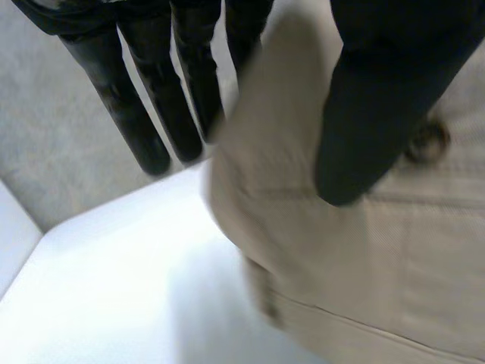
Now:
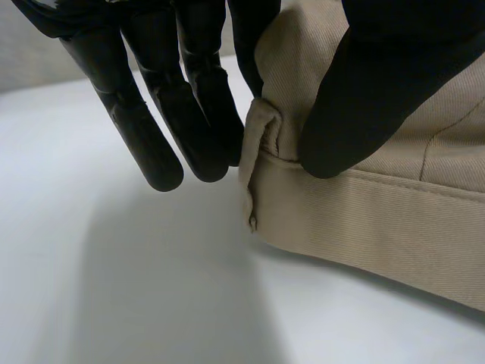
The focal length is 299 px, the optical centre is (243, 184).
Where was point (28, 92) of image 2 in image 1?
[72, 222]
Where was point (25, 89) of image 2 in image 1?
[68, 218]
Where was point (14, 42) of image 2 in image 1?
[58, 188]
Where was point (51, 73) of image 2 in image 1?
[85, 202]
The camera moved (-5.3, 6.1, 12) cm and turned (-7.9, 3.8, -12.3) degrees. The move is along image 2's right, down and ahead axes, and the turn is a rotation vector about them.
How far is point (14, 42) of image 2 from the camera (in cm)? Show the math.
Match in image 1: (58, 188)
Lens distortion: small
Without the rotation = (58, 188) rotated by (7.9, -3.8, 12.3) degrees = (34, 102)
Disparity in y = 102 - 42 = 60 px
Pixels from centre = 102 - 184 = -82 px
Depth = (focal length × move down - pixels from centre × move ahead) / disparity = (299 × 6.1 - (-82) × 12) / 60 = (1823.9 - (-984)) / 60 = 2807.9 / 60 = 46.8 cm
